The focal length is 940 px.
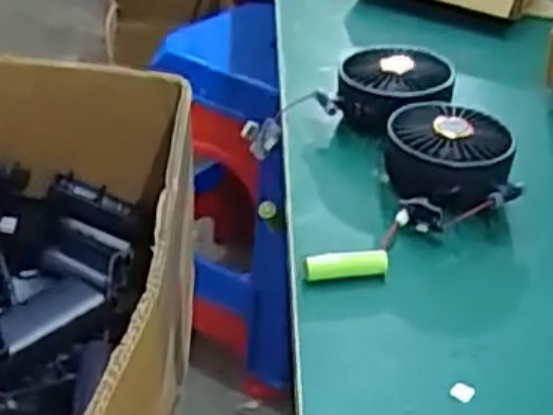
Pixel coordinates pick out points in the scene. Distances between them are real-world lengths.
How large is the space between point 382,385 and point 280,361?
97.8cm

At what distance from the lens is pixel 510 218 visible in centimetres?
60.2

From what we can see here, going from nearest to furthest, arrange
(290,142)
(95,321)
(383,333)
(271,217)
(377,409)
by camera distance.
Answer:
(377,409) < (383,333) < (95,321) < (290,142) < (271,217)

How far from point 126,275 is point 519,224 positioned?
25.4 cm

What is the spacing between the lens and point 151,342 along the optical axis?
412 millimetres

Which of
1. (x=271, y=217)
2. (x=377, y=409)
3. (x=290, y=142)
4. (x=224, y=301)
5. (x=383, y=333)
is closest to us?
(x=377, y=409)

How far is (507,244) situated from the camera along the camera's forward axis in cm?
58.7

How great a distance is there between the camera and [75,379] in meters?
0.53

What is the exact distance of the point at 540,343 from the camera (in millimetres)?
510

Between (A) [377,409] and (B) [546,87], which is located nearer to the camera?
(A) [377,409]

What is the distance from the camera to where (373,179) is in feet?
2.13

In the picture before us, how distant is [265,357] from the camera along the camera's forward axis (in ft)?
4.73

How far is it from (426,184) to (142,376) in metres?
0.26

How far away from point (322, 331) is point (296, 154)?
194 millimetres

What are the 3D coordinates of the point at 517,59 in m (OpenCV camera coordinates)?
(0.219, -0.135, 0.844)

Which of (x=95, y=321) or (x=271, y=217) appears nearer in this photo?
(x=95, y=321)

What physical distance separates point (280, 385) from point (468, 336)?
3.141 feet

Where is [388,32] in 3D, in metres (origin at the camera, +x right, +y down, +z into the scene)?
(0.105, -0.164, 0.881)

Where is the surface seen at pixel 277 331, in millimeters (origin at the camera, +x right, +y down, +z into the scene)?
(1, 187, 1421)

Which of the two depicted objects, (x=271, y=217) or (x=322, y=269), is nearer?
(x=322, y=269)

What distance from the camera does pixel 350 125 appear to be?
702 mm

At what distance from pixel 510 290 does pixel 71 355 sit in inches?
10.09

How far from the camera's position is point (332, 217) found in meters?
0.61
